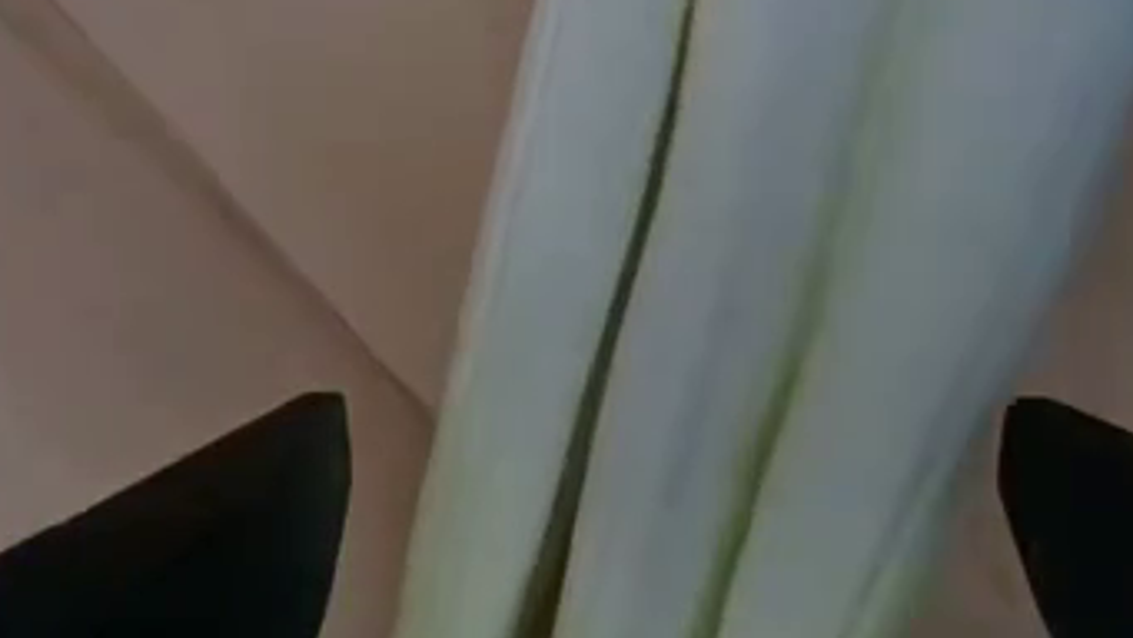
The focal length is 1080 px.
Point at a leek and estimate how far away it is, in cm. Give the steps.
Position in the image: (809, 260)
Endpoints: (496, 180), (1038, 324)
Apparent size = sqrt((1038 - 496)**2 + (324 - 180)**2) = 561 px
Actual size ~ 6.0 cm
Distance = focal length * actual size / apparent size = 1080 * 6.0 / 561 = 11.6 cm
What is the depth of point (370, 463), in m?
0.157
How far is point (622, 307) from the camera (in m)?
0.117
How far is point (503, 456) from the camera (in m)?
0.126
